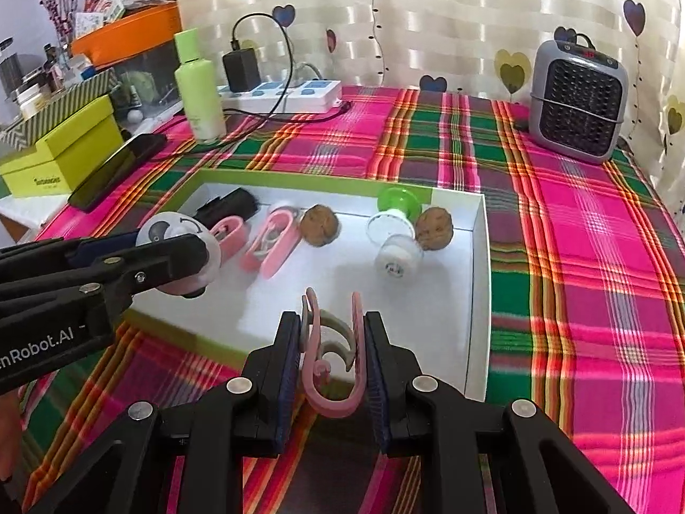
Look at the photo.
Looking at the image, the grey heater is positioned relative to the white round gadget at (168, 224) in this vertical direction: up.
In distance from the camera, the box at (76, 147) compared with the white round gadget is farther.
Left/right direction to push the box at (76, 147) to the tray at (437, 314): right.
